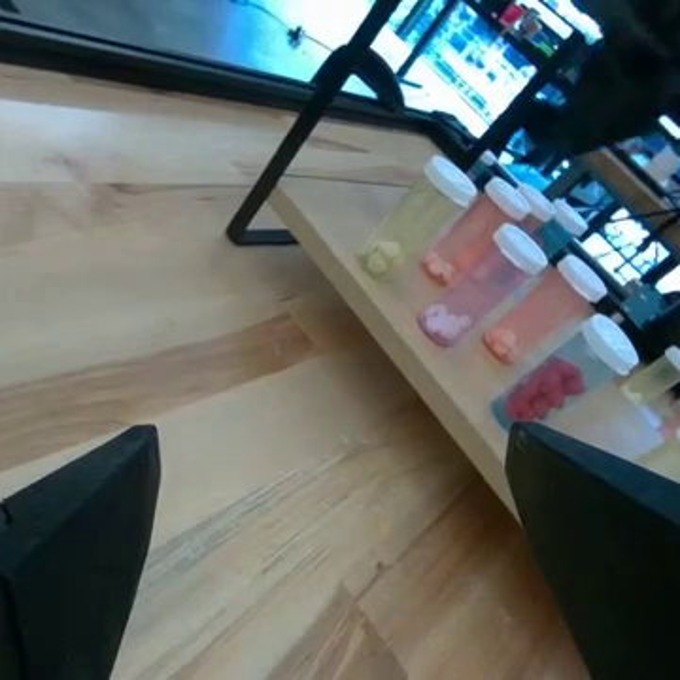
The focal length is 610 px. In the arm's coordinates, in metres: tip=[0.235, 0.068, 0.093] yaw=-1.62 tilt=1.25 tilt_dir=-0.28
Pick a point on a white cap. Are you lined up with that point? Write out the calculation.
White cap: pixel (577, 272)
Where the gripper would land if lowered vertically: (100, 651)
Offset right in the image ≈ 0.162 m
Offset up in the image ≈ 0.177 m
Image right, in the arm's axes = (cos(yaw), sin(yaw)) = (cos(-1.62), sin(-1.62)) = (-0.049, -0.999)
Image up, in the arm's axes = (-sin(yaw), cos(yaw)) = (0.999, -0.049)
Move = offset right × image right + offset up × image up = 0.162 × (-0.049, -0.999) + 0.177 × (0.999, -0.049) = (0.169, -0.171) m
New position = tip + move = (0.235, 0.068) + (0.169, -0.171) = (0.404, -0.103) m
Length of the move = √(0.169² + (-0.171)²) = 0.240 m
Lined up (within 0.02 m)? 0.240 ≥ 0.02, so no
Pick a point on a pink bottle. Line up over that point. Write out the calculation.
Pink bottle: pixel (501, 271)
Where the gripper would land if lowered vertically: (100, 651)
Offset right in the image ≈ 0.114 m
Offset up in the image ≈ 0.157 m
Image right, in the arm's axes = (cos(yaw), sin(yaw)) = (cos(-1.62), sin(-1.62)) = (-0.049, -0.999)
Image up, in the arm's axes = (-sin(yaw), cos(yaw)) = (0.999, -0.049)
Move = offset right × image right + offset up × image up = 0.114 × (-0.049, -0.999) + 0.157 × (0.999, -0.049) = (0.151, -0.122) m
New position = tip + move = (0.235, 0.068) + (0.151, -0.122) = (0.386, -0.054) m
Length of the move = √(0.151² + (-0.122)²) = 0.194 m
Lined up before moving (within 0.02 m)? 0.194 ≥ 0.02, so no
